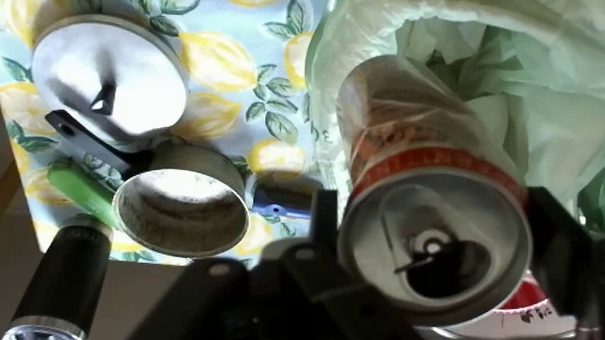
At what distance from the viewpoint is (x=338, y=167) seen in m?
0.391

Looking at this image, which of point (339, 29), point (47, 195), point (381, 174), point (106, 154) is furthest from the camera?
point (47, 195)

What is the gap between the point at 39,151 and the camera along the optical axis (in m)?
0.675

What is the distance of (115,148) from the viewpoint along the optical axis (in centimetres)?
62.5

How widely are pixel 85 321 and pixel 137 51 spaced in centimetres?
34.2

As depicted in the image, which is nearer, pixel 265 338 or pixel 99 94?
pixel 265 338

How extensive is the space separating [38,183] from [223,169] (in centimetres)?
24.8

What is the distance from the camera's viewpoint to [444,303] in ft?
0.508

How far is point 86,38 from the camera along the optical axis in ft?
1.755

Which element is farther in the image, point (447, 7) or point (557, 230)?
point (447, 7)

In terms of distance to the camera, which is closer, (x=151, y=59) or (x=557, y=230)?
(x=557, y=230)

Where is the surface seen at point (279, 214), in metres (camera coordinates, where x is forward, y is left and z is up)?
(0.718, 0.029, -0.059)

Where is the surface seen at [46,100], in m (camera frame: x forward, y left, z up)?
(0.590, 0.270, 0.075)

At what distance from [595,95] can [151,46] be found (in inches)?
15.88

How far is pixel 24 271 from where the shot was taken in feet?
5.349

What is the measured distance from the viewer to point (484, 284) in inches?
6.01

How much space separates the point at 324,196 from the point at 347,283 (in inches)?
1.84

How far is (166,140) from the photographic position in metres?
0.658

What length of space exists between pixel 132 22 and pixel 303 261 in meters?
0.488

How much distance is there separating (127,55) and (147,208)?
9.76 inches

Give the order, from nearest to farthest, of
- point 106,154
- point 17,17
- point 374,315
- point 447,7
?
1. point 374,315
2. point 447,7
3. point 17,17
4. point 106,154

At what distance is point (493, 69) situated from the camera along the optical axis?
1.519 feet

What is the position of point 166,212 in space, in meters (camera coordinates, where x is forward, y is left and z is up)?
(0.746, 0.183, -0.057)
